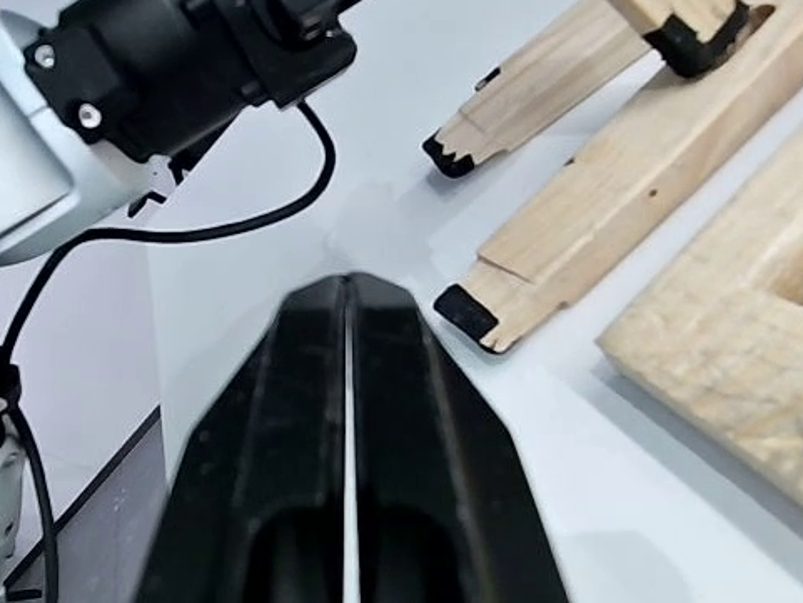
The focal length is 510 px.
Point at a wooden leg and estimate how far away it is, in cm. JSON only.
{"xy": [680, 129], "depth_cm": 16.2}
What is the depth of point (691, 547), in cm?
11.7
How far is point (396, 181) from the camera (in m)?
0.30
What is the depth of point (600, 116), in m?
0.21
